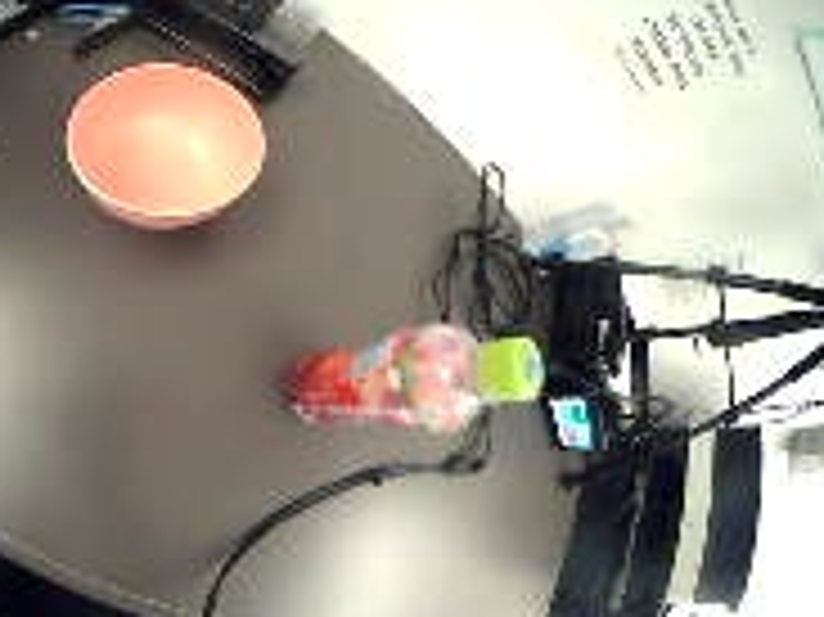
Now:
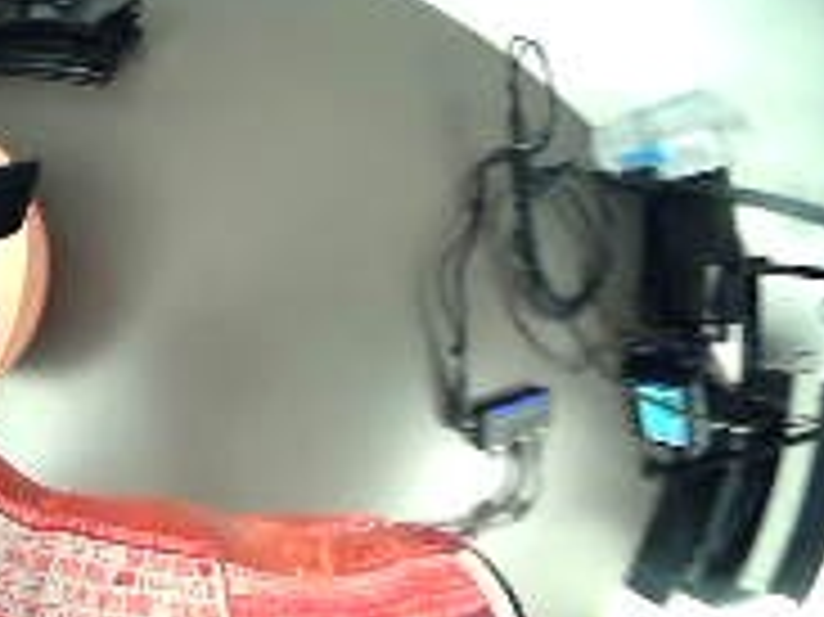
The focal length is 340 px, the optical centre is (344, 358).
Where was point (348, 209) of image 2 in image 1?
[390, 235]
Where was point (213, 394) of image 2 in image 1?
[306, 312]
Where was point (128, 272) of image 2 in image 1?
[270, 220]
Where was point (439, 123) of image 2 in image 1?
[437, 204]
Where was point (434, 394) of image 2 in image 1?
hidden
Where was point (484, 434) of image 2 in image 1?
hidden
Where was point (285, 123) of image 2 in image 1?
[363, 177]
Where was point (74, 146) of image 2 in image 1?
hidden
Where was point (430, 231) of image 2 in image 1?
[429, 261]
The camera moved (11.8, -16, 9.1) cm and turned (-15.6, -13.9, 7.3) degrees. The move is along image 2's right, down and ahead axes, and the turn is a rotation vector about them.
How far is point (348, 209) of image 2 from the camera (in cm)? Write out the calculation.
Match in image 1: (390, 235)
Lens distortion: small
With the camera's turn undone = (390, 235) rotated by (15.6, 13.9, -7.3) degrees = (467, 90)
Shift in x = 467 - 348 = 119 px
Pixels from centre = 467 - 344 = 123 px
Depth = (focal length * move right - pixels from centre * move ahead) / shift = (340 * 11.8 - 123 * 9.1) / 119 = (4012 - 1119.3) / 119 = 2892.7 / 119 = 24.3 cm
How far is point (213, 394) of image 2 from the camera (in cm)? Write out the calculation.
Match in image 1: (306, 312)
Lens distortion: small
With the camera's turn undone = (306, 312) rotated by (15.6, 13.9, -7.3) degrees = (377, 212)
Shift in y = 212 - 394 = -182 px
Pixels from centre = 212 - 358 = -146 px
Depth = (focal length * move down - pixels from centre * move ahead) / shift = (340 * (-16) - (-146) * 9.1) / (-182) = (-5440 - (-1328.6)) / (-182) = -4111.4 / (-182) = 22.6 cm
